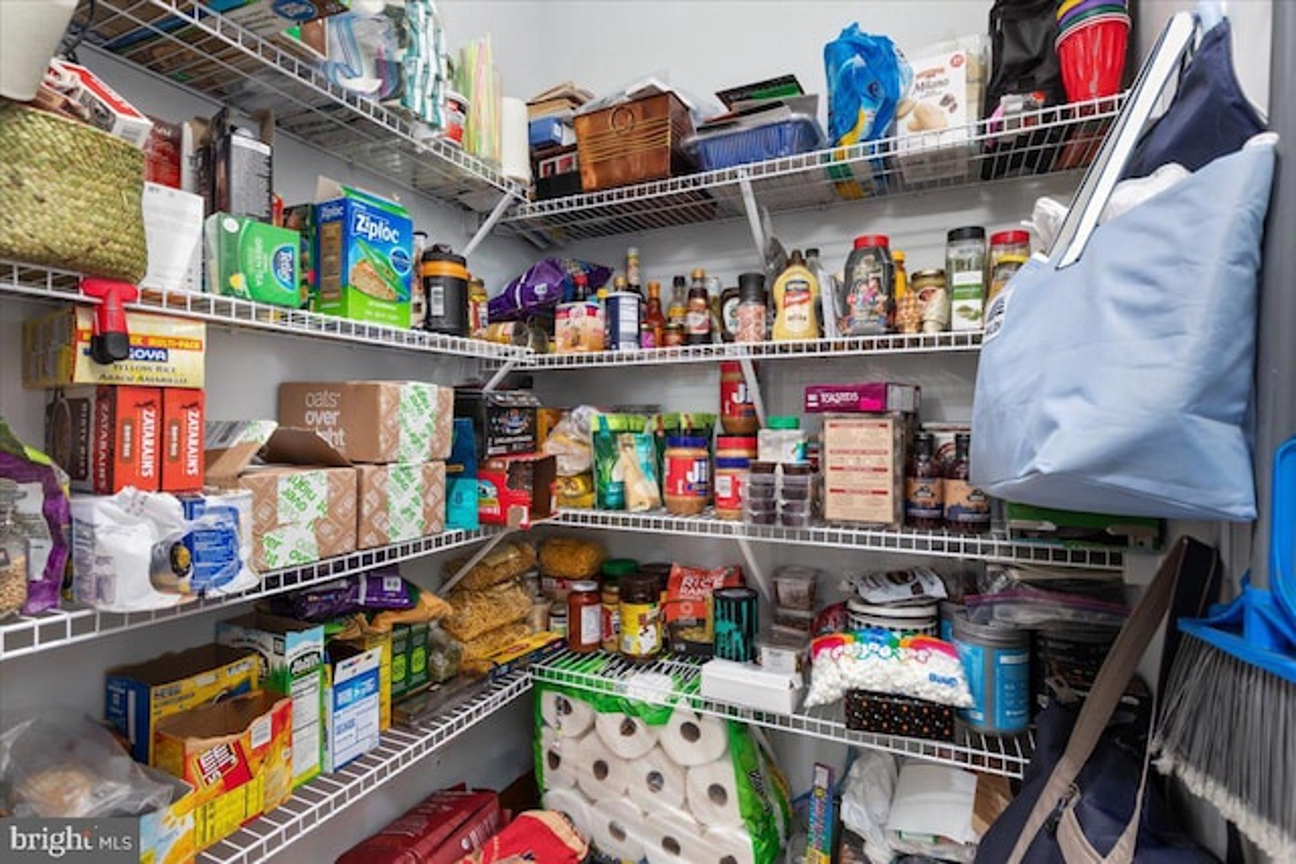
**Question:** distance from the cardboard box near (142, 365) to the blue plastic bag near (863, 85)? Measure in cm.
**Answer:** 130.2

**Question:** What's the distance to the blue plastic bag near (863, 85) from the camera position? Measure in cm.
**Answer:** 145.0

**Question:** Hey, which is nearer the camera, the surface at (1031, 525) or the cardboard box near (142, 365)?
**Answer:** cardboard box near (142, 365)

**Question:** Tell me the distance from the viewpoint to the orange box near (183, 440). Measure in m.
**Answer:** 1.038

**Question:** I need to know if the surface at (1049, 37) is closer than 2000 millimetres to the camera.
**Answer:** Yes

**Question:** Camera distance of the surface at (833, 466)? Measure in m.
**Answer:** 1.493

